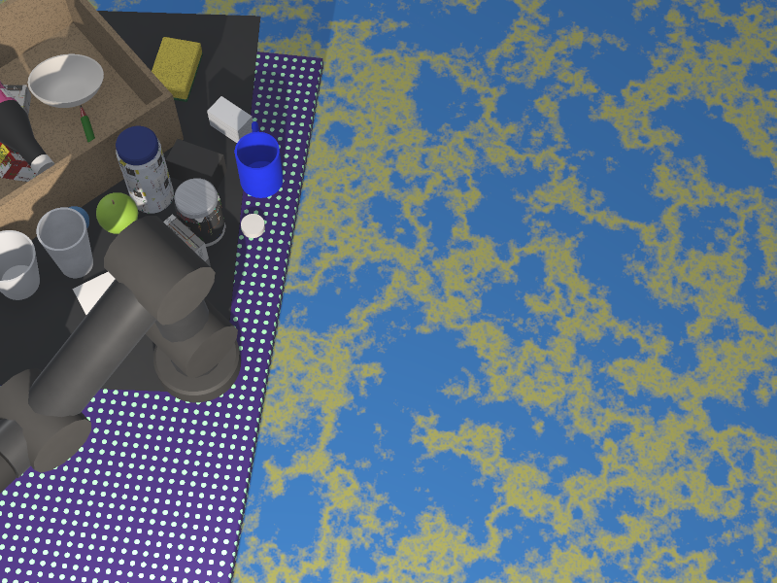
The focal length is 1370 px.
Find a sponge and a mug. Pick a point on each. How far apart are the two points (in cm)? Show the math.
Sponge: pixel (178, 66), depth ~ 213.7 cm
Mug: pixel (258, 163), depth ~ 209.0 cm
Difference across the image ~ 20.3 cm
Depth difference = 213.7 - 209.0 = 4.7 cm
Distance = sqrt(difference across the image**2 + depth difference**2) = sqrt(20.3**2 + 4.7**2) = 20.8 cm
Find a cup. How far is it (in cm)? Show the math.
Pixel: (64, 234)
Opposite edges: (48, 211), (90, 268)
Size in the image = sqrt((90 - 48)**2 + (268 - 211)**2) = 71 px
Real size ~ 10.6 cm
Depth = focal length * real size / size in the image = 1370 * 10.6 / 71 = 204.5 cm
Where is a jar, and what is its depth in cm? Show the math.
Pixel: (200, 210)
Opposite edges: (178, 217), (220, 207)
Size in the image = sqrt((220 - 178)**2 + (217 - 207)**2) = 43 px
Real size ~ 6.2 cm
Depth = focal length * real size / size in the image = 1370 * 6.2 / 43 = 197.5 cm
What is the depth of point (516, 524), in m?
2.537
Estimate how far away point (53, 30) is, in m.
2.190
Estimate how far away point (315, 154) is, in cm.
289.0
